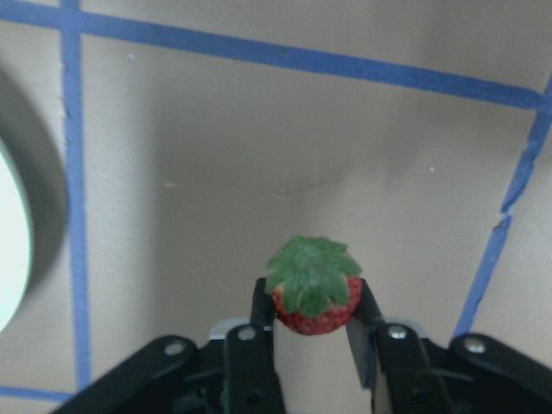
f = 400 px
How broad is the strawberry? 3.2 cm
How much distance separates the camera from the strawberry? 13.2 cm
